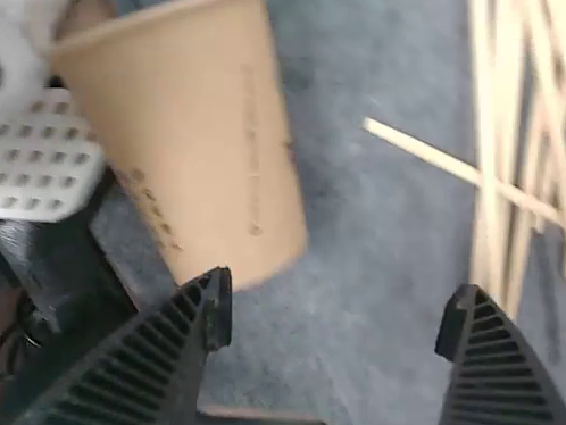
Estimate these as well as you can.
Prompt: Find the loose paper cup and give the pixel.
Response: x=182, y=128

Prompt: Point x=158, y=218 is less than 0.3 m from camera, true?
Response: Yep.

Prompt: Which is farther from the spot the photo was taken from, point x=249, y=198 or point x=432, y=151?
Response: Point x=432, y=151.

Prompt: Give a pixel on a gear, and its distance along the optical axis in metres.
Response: I don't see a gear.

